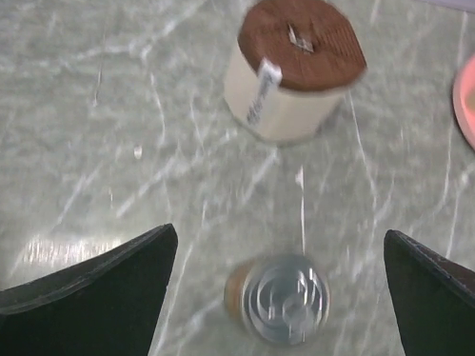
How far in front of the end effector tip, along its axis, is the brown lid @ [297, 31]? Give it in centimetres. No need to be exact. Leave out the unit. 25
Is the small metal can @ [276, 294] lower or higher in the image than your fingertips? lower
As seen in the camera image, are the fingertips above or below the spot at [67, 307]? above
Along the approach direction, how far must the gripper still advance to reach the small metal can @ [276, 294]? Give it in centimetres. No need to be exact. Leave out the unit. 4
